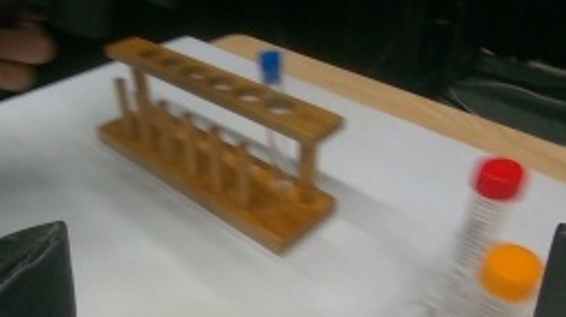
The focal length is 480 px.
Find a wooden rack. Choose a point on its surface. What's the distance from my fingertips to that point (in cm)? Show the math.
Where the fingertips would meet: pixel (292, 250), depth: about 11.2 cm
Wooden rack: pixel (274, 204), depth: about 36.6 cm
Ahead = object depth - fingertip depth = 36.6 - 11.2 = 25.4 cm
Right of the fingertips: about 0.7 cm
Down from the fingertips: about -1.7 cm
Distance = sqrt(ahead^2 + right^2 + down^2) = sqrt(25.4^2 + 0.7^2 + (-1.7)^2) = 25.5 cm
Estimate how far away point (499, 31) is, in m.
1.973
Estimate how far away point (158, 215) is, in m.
0.383
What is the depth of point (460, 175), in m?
0.413
